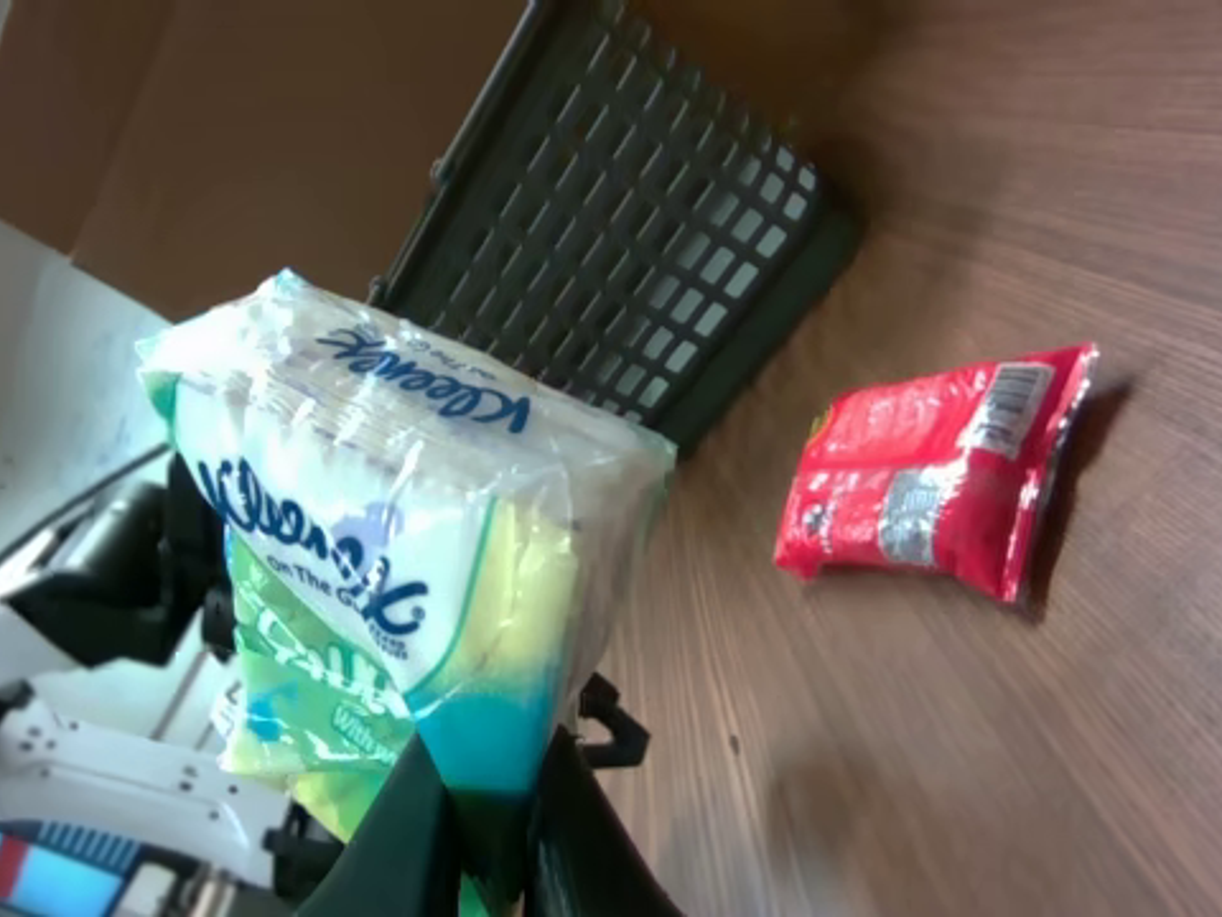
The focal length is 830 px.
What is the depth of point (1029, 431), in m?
0.331
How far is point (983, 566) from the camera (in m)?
0.323
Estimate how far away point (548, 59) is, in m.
0.515
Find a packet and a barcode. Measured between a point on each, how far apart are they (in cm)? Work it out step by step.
Packet: at (927, 457), depth ≈ 35.7 cm
Barcode: at (1006, 408), depth ≈ 33.7 cm
Gap across the image ≈ 3.0 cm
Depth gap = 35.7 − 33.7 = 2.0 cm
Straight-line distance = √(gap across the image² + depth gap²) = √(3.0² + 2.0²) = 3.6 cm
